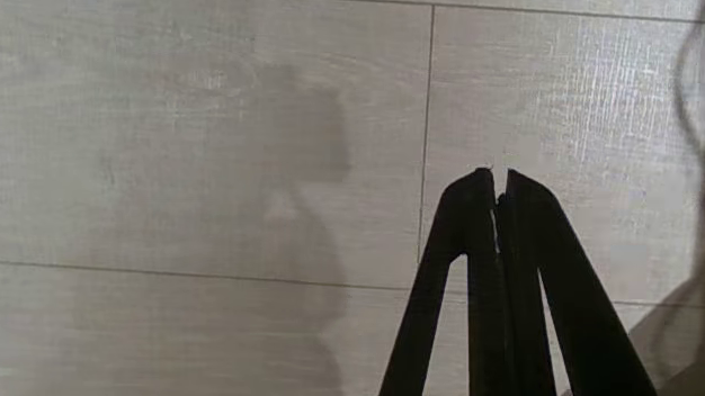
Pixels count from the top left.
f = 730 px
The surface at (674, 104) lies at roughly 18.6in from the camera.
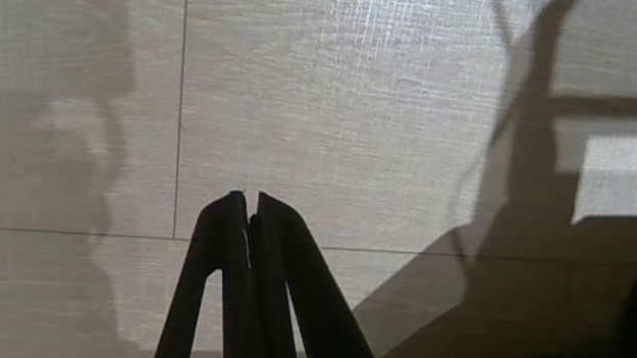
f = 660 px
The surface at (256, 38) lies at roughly 16.3in from the camera.
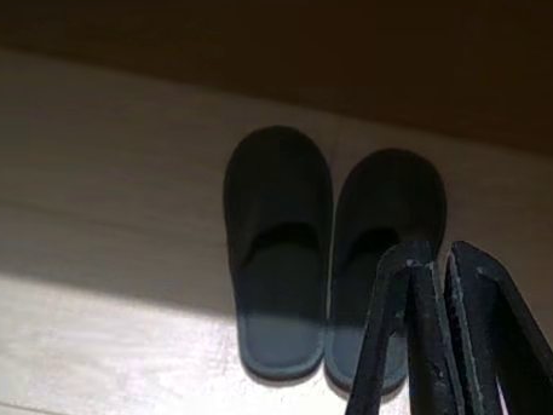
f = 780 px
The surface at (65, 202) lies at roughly 32.4in from the camera.
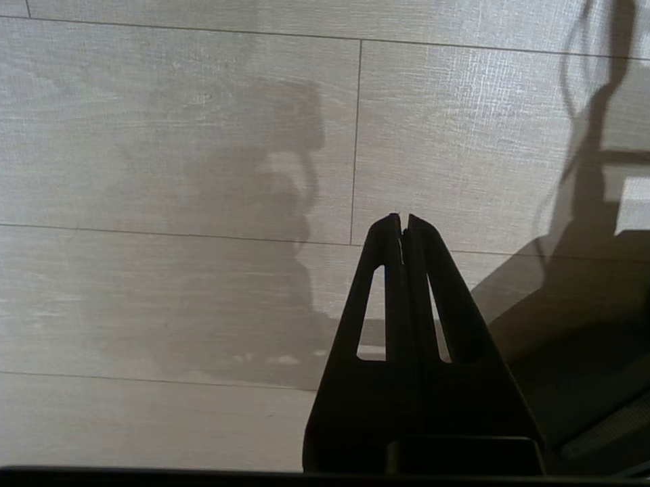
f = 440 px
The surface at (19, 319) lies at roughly 21.1in from the camera.
